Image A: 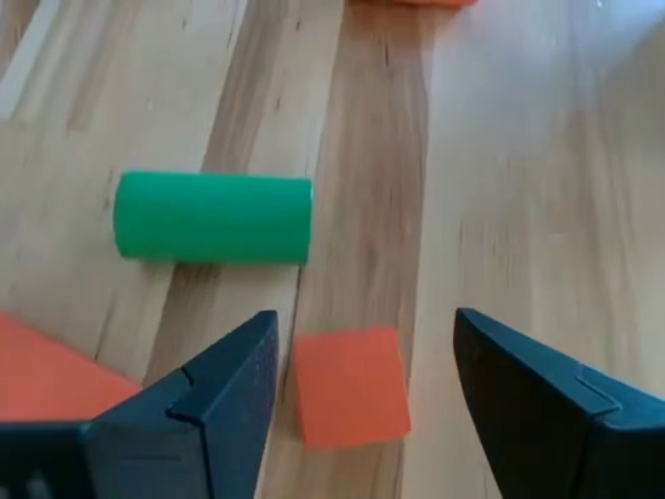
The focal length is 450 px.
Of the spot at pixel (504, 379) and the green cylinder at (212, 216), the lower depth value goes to the spot at pixel (504, 379).
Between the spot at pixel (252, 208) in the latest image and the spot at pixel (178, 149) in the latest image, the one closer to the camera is the spot at pixel (252, 208) in the latest image.
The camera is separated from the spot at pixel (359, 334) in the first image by 13.3 cm.
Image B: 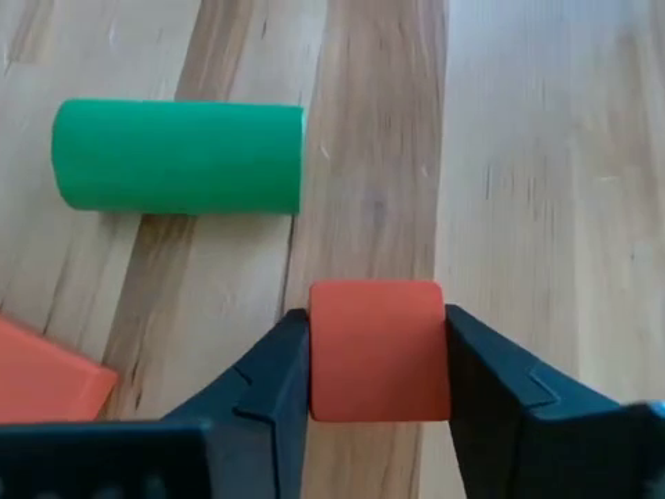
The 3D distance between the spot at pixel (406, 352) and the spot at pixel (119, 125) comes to 8.9 cm.
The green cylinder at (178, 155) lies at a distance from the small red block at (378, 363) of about 7.1 cm.
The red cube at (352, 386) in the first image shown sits 12.9 cm from the camera.
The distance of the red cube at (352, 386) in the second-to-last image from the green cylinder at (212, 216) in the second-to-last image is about 6.8 cm.
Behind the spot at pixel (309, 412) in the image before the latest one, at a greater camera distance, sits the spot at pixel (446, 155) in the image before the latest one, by 6.2 cm.
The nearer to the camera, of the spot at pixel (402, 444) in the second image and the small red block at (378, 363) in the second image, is the small red block at (378, 363) in the second image.
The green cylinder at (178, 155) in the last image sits 11.3 cm from the camera.
